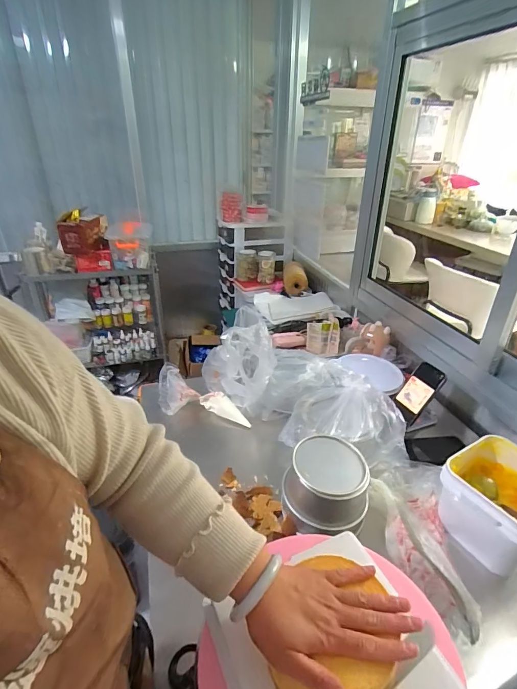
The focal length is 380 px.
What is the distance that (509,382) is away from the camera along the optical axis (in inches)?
33.93

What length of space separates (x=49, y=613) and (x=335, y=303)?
1.34 metres

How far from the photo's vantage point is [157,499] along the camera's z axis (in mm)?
405

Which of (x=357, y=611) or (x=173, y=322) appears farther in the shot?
(x=173, y=322)

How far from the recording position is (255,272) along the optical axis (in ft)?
5.73

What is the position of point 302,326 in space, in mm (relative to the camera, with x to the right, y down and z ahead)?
(152, -62, 1303)

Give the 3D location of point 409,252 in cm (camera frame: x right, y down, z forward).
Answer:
(103.3, -62.7, 259.0)

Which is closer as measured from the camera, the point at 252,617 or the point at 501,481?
the point at 252,617

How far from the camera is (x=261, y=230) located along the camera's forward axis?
177.5cm

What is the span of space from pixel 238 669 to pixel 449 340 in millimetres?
891

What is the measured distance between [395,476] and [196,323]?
64.55 inches

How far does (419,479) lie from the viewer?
769 mm

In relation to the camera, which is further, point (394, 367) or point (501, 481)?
point (394, 367)

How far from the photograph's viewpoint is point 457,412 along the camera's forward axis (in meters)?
0.99

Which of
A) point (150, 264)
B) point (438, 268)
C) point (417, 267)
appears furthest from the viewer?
point (417, 267)

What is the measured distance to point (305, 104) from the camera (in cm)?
174.5

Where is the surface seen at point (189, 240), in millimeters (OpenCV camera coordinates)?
(-389, -591, 2142)

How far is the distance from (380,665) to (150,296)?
1.71 metres

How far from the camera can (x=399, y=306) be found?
3.967 ft

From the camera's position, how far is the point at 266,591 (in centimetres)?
38.5

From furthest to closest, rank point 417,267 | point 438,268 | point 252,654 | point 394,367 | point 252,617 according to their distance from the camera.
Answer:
point 417,267, point 438,268, point 394,367, point 252,654, point 252,617

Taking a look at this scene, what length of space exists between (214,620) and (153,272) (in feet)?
5.06

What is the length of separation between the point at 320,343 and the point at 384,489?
57.3cm
